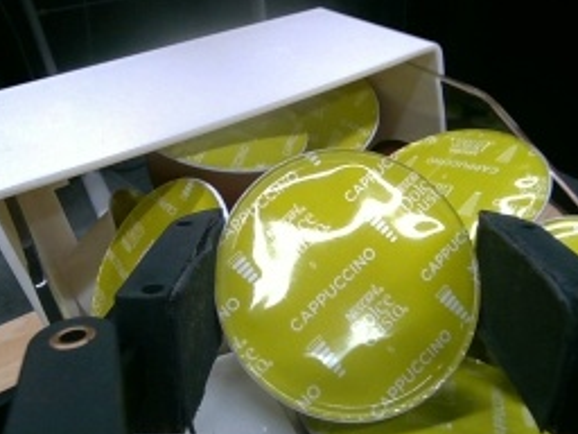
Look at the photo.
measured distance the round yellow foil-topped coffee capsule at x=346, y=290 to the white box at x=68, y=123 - 92 millimetres
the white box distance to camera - 128 millimetres
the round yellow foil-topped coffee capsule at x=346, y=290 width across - 44 millimetres
